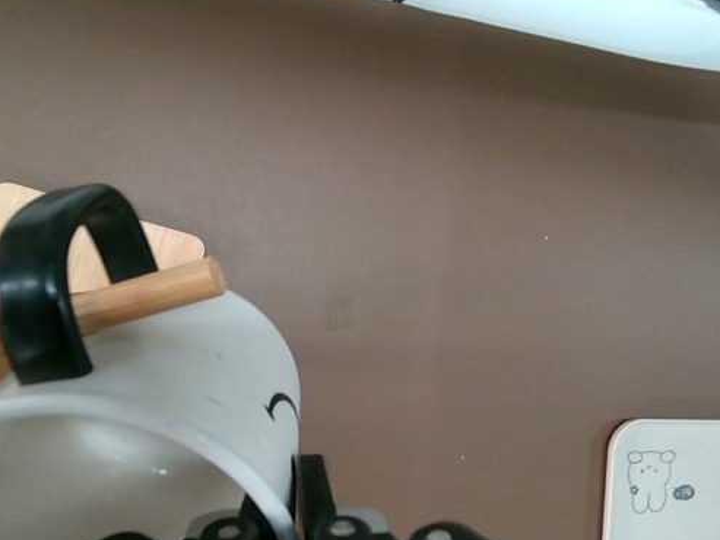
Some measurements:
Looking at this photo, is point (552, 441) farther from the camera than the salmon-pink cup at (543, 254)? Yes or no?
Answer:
No salmon-pink cup visible
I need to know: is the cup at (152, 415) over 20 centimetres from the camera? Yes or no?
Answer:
No
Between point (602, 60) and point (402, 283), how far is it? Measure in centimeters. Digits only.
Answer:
30.9
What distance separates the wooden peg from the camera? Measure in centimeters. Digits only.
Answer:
13.1
